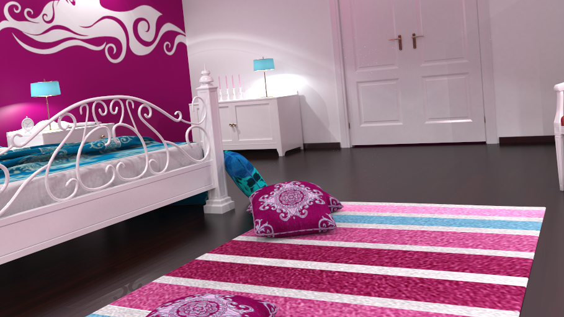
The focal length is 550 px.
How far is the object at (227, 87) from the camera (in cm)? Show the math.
Edges: (227, 76), (227, 100)
Physical size ≈ 27.4 cm
Size in pixels = 100 - 76 = 24 px
Depth = focal length · physical size / size in pixels = 550 · 27.4 / 24 = 627.9 cm
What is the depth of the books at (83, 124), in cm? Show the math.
Edges: (63, 123), (101, 123)
Physical size ≈ 34.4 cm
Size in pixels = 101 - 63 = 38 px
Depth = focal length · physical size / size in pixels = 550 · 34.4 / 38 = 497.9 cm
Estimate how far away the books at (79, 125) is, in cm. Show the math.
Edges: (67, 126), (95, 124)
Physical size ≈ 25.0 cm
Size in pixels = √((95 - 67)² + (126 - 124)²) = 28 px
Depth = focal length · physical size / size in pixels = 550 · 25.0 / 28 = 491.1 cm
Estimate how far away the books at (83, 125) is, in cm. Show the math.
Edges: (67, 126), (95, 124)
Physical size ≈ 25.5 cm
Size in pixels = √((95 - 67)² + (126 - 124)²) = 28 px
Depth = focal length · physical size / size in pixels = 550 · 25.5 / 28 = 500.9 cm
